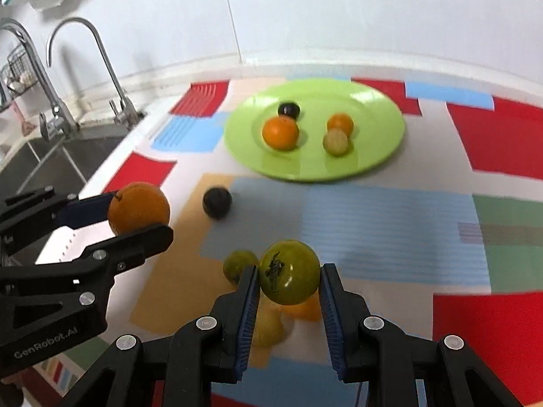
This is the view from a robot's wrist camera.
Question: I'm about to grab the yellow-green tomato near (288, 276). How wide is it in centimetres? Use a full sentence.
Answer: The width of the yellow-green tomato near (288, 276) is 2.5 cm.

Question: Which one is more distant from the lens: the yellow-green tomato near (288, 276) or the orange near (139, 204)? Use a full sentence.
Answer: Comparing how far the yellow-green tomato near (288, 276) and the orange near (139, 204) are from the camera, the farther is the orange.

Question: How far off is the faucet near (129, 117) from whoever took this picture in centimetres? Use a full sentence.
Answer: The distance from the camera to the faucet near (129, 117) is 44.3 cm.

Question: How far is the pale round fruit near (335, 143) from where the picture was taken in centimetres? Use a full sentence.
Answer: The pale round fruit near (335, 143) sits 27.0 cm from the camera.

Question: how far is it the orange near (139, 204) to the pale round fruit near (335, 143)
Give it in centimetres. Use a full sentence.
Answer: The direct distance between the orange near (139, 204) and the pale round fruit near (335, 143) works out to 19.8 cm.

